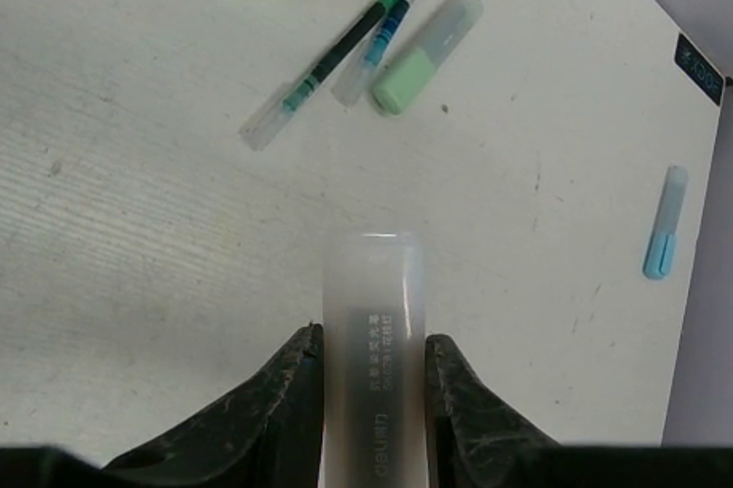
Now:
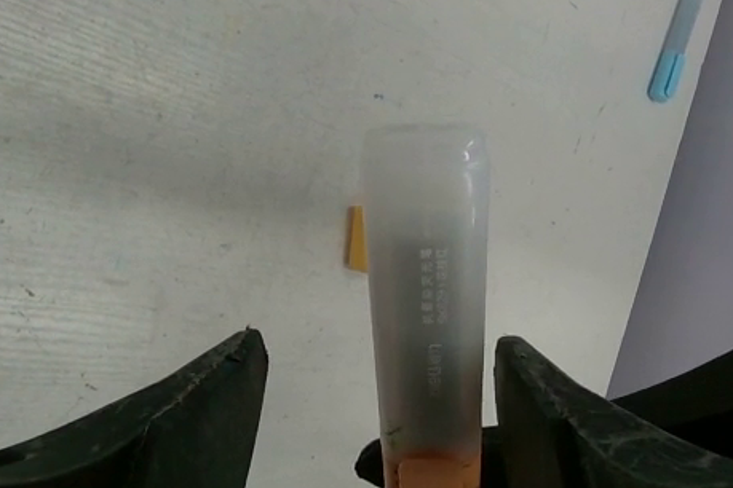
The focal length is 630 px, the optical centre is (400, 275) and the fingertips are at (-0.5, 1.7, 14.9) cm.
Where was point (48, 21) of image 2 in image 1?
[69, 245]
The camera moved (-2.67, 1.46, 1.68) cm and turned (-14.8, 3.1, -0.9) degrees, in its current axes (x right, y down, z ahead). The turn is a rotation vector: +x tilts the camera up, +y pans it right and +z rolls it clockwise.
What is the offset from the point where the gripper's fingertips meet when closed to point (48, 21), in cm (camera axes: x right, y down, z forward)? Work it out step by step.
In image 1: (69, 245)
Lens distortion: too large to triangulate
Depth by eye ≈ 25.7 cm
Right of the camera ≈ -14.6 cm
Down from the camera ≈ -10.5 cm
From the fingertips = (right, down, depth) − fingertips = (-14.6, -10.5, 25.7) − (-0.5, 1.7, 14.9) = (-14.1, -12.2, 10.8) cm
If I closed now, would that point be between the fingertips? no
